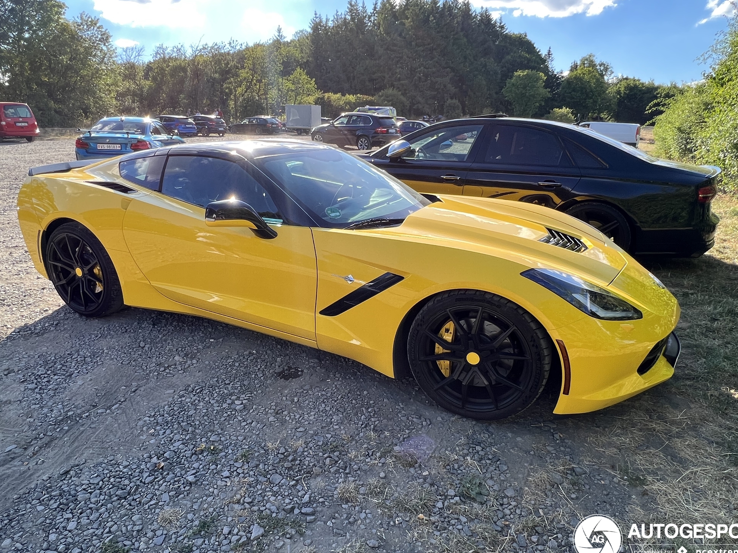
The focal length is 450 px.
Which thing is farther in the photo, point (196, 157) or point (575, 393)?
point (196, 157)

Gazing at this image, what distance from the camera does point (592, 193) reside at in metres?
4.26

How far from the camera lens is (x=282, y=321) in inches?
107

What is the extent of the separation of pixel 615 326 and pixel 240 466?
73.4 inches

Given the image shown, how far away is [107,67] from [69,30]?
3270 millimetres

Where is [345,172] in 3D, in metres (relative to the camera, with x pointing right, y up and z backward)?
(-0.17, 0.75, -3.25)

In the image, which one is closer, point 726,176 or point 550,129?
point 550,129

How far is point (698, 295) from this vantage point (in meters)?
3.95

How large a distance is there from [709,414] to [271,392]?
7.96 feet

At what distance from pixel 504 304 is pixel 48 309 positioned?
3.67m

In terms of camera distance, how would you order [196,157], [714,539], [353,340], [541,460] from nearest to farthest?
[714,539] < [541,460] < [353,340] < [196,157]

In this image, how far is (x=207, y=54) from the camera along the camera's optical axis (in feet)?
161

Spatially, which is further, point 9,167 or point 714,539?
point 9,167

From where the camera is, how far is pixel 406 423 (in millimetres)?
2403

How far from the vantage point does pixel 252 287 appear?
2.76 m

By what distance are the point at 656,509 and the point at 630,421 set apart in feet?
1.93

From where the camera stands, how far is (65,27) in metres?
31.4

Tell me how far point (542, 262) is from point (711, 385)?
143 cm

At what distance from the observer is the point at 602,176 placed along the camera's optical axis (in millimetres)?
4247

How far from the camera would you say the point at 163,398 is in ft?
8.64

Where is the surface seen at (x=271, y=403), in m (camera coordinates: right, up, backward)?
(-0.56, -0.73, -2.58)

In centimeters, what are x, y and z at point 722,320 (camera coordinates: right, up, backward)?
(273, -34, -347)

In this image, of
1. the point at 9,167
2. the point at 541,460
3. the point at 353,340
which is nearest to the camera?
the point at 541,460
